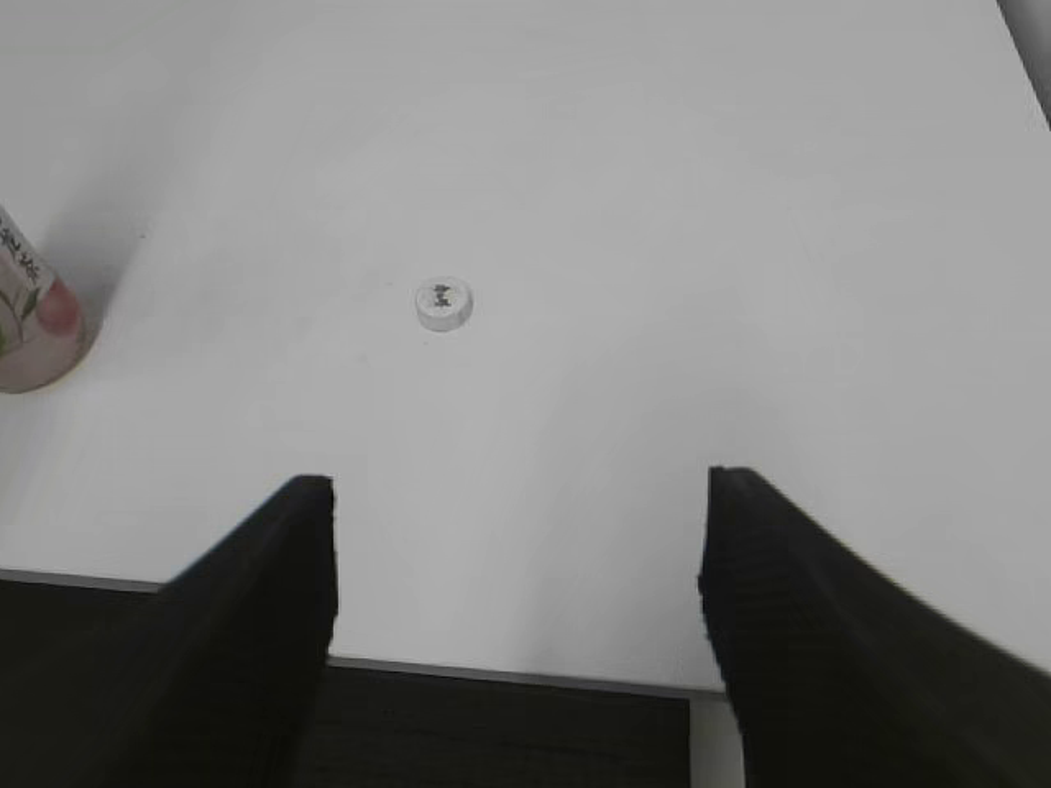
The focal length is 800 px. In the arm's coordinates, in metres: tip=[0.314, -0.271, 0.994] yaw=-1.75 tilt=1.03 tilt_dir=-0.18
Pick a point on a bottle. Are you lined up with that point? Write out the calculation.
Bottle: at (41, 319)
Spot straight below the gripper: (511, 774)
Offset right in the image ≈ -0.228 m
Offset up in the image ≈ 0.201 m
Image right, in the arm's axes = (cos(yaw), sin(yaw)) = (cos(-1.75), sin(-1.75)) = (-0.178, -0.984)
Image up, in the arm's axes = (-sin(yaw), cos(yaw)) = (0.984, -0.178)
Move = offset right × image right + offset up × image up = -0.228 × (-0.178, -0.984) + 0.201 × (0.984, -0.178) = (0.238, 0.189) m
New position = tip + move = (0.314, -0.271) + (0.238, 0.189) = (0.552, -0.082) m
Distance to move = √(0.238² + 0.189²) = 0.304 m
Lined up (within 0.02 m)? 0.304 ≥ 0.02, so no
